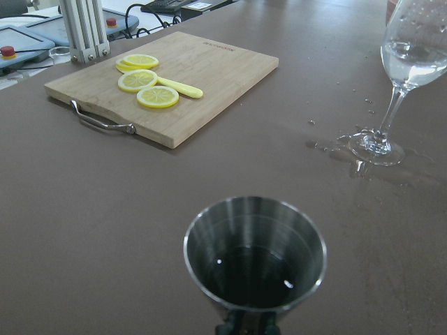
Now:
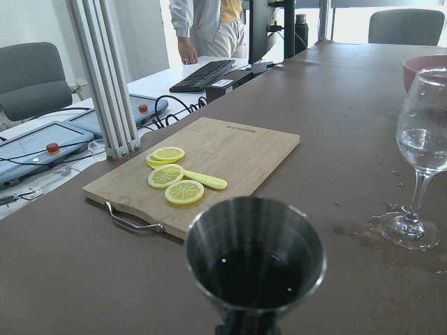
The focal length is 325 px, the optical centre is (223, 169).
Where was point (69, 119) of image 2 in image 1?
[26, 25]
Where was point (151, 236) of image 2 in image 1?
[121, 137]
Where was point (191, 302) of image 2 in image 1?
[162, 195]
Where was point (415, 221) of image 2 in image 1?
[383, 141]
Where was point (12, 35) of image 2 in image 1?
out of view
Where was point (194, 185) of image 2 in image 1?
[168, 91]
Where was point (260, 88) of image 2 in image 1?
[240, 13]
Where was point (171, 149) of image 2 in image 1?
[143, 57]
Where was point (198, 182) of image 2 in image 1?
[172, 89]
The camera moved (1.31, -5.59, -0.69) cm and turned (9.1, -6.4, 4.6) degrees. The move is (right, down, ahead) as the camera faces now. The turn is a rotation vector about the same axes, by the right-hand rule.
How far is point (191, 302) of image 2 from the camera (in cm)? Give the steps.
In image 1: (162, 195)
Lens distortion: small
Corrected for the turn = (162, 195) rotated by (-9.1, 6.4, -4.6) degrees = (202, 251)
Parallax in y = 251 - 302 = -51 px
Pixels from centre = 251 - 169 = 82 px
Depth = (focal length × move down - pixels from centre × move ahead) / parallax = (325 × (-5.59) - 82 × (-0.69)) / (-51) = (-1816.75 - (-56.58)) / (-51) = -1760.17 / (-51) = 34.5 cm
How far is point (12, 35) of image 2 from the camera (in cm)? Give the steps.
In image 1: out of view, so can't triangulate
Estimated depth ≈ 210.6 cm
